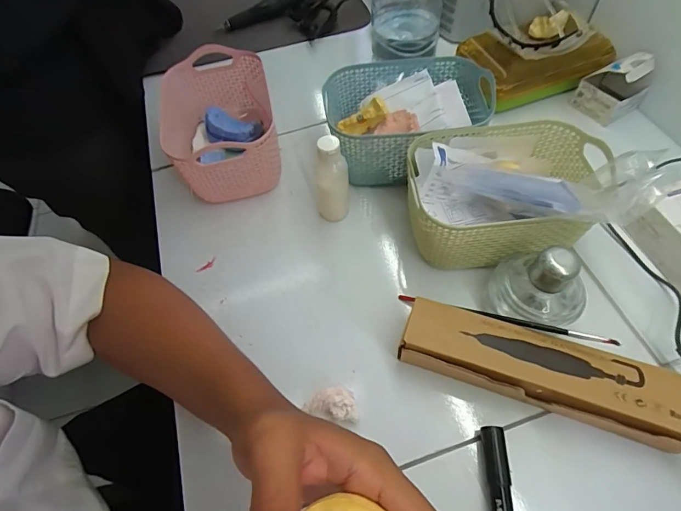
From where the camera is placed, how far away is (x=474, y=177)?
39.5 cm

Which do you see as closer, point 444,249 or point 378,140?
point 444,249

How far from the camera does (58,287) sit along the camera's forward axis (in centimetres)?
31.8

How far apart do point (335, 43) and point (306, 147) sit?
0.245 m

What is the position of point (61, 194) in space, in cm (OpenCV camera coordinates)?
(-46.5, -10.2, 66.8)

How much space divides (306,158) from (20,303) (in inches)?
12.85

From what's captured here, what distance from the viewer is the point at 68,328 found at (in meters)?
0.312

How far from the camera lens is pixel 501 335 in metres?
0.324

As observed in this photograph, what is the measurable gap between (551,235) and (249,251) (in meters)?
0.297

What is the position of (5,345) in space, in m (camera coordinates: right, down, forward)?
(-0.238, 0.064, 0.284)

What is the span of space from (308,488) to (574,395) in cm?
21.1

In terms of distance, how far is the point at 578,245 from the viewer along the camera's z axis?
1.367ft

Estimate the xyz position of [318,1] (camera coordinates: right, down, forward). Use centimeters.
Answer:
(-3.5, -41.3, 65.2)

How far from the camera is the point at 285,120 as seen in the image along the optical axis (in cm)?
69.5

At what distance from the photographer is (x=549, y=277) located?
1.014 feet

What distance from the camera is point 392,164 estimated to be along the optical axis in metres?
0.425

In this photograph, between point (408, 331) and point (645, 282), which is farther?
point (645, 282)

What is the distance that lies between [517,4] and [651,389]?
1.524 ft

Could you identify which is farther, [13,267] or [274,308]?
[274,308]

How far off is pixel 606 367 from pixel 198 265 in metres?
0.381

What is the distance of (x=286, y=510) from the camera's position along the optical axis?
0.173 metres
